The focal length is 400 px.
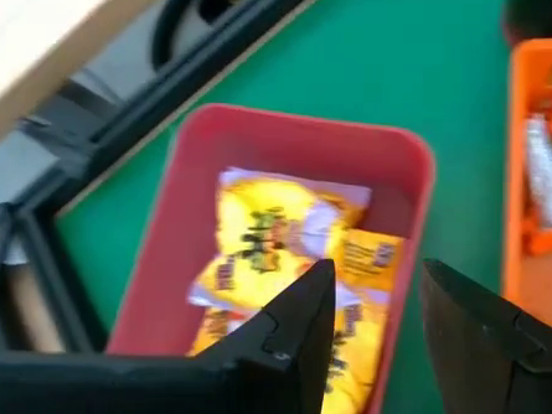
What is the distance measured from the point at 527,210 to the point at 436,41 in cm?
12.4

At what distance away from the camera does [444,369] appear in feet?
0.270

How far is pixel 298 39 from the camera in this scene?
0.279 m

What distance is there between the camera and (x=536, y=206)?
17.8 centimetres

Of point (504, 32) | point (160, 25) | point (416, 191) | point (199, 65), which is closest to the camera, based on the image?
point (416, 191)

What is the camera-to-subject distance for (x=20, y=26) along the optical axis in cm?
35.0

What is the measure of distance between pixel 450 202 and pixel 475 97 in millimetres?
66

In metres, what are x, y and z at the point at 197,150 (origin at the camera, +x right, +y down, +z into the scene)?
(-0.040, -0.029, 0.216)

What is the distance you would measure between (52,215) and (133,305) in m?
0.157

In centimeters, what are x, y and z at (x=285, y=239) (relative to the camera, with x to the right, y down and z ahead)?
(0.5, 1.6, 19.5)

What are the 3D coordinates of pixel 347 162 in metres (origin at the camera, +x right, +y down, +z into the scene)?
(0.037, -0.023, 0.204)

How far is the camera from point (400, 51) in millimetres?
249

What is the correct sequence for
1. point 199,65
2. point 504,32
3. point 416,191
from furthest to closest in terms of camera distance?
point 199,65 > point 504,32 > point 416,191

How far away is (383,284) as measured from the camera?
0.180 meters

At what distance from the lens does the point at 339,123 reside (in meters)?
0.181

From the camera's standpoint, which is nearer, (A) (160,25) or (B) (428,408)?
(B) (428,408)

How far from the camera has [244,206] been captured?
0.206 m

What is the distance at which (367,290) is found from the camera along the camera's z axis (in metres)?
0.179

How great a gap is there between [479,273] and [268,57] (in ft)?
0.649

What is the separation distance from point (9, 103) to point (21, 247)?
0.122 metres

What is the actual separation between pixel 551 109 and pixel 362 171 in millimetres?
96

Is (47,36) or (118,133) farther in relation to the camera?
(47,36)

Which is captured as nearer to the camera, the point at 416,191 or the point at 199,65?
the point at 416,191
